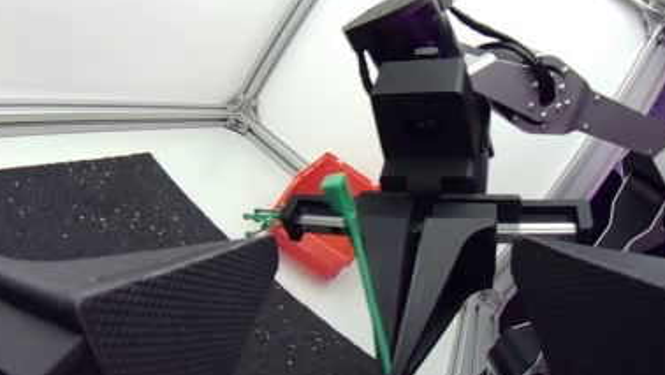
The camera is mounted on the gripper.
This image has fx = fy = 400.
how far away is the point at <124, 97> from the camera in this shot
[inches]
That's 25.8 inches.
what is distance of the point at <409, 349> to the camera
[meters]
The depth is 0.142 meters.
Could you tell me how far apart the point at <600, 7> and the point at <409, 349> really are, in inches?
Close to 33.3 inches.
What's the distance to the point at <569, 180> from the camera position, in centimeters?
69.2 centimeters or so.
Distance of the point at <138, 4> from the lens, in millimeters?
I'd estimate 544 millimeters.
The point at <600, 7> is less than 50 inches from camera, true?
yep
